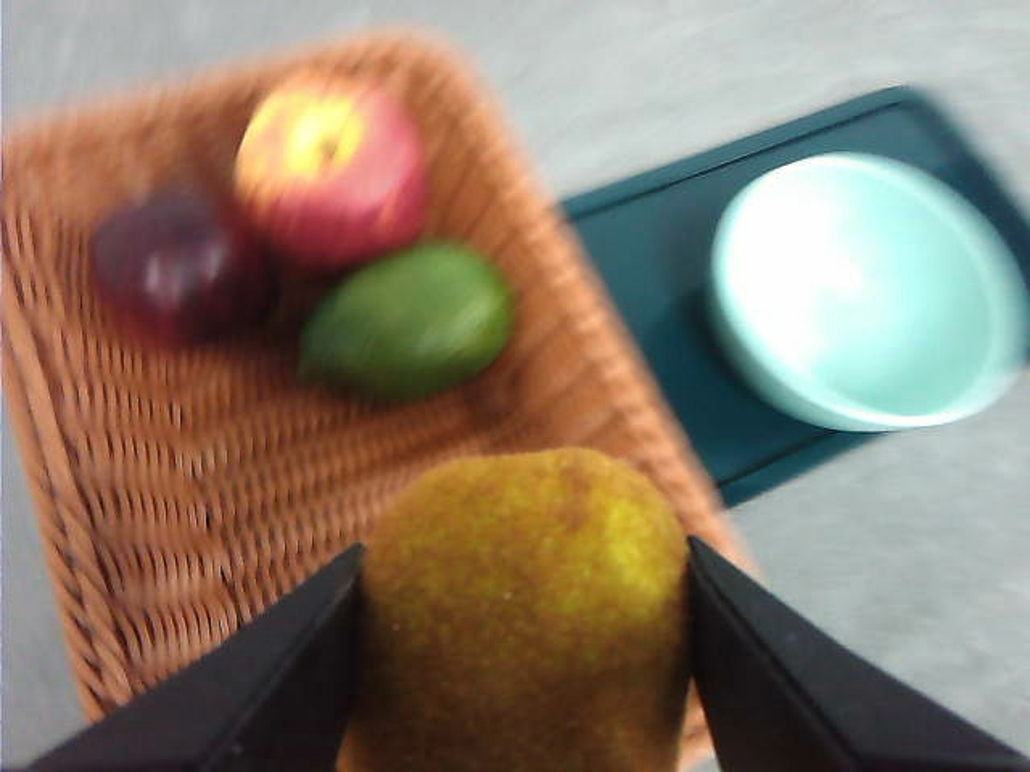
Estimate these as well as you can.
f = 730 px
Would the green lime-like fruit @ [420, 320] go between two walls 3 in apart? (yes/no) yes
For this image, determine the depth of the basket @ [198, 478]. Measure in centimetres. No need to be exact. 28 cm
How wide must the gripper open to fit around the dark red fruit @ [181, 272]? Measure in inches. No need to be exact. 2 in
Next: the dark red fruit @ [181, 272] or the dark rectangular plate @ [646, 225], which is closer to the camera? the dark red fruit
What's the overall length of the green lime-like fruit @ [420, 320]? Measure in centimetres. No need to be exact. 8 cm
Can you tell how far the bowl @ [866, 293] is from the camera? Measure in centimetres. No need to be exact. 35 cm
